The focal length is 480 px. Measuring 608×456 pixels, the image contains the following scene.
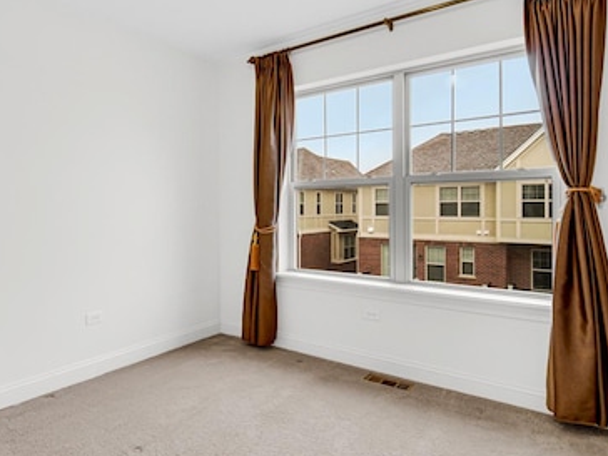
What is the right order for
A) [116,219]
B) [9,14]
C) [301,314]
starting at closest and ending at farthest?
1. [9,14]
2. [116,219]
3. [301,314]

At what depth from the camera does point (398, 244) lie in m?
3.60

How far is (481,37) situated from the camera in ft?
10.2

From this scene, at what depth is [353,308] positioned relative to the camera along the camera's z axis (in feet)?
12.1

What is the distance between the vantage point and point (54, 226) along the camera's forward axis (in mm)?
2898

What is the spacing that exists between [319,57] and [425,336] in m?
2.17

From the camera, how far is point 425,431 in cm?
275

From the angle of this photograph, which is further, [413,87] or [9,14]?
[413,87]

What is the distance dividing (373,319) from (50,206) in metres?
2.37

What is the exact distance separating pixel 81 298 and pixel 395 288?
218cm

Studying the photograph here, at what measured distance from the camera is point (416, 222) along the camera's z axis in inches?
142

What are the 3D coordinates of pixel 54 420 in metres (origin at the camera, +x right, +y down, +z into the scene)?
(-1.40, 1.08, 2.54)

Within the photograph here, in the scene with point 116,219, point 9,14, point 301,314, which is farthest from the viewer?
point 301,314

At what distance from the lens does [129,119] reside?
3.41 m

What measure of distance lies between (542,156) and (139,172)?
8.95 feet

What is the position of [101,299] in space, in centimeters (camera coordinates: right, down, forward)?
(-146, 52, 325)

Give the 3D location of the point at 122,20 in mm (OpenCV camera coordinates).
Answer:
(-1323, -1513, 3210)

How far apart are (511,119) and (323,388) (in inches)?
82.7

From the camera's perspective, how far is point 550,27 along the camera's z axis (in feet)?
9.26

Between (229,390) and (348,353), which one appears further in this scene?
(348,353)

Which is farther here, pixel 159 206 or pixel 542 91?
pixel 159 206

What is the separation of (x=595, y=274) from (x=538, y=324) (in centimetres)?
45

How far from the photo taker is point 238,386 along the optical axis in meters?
3.20
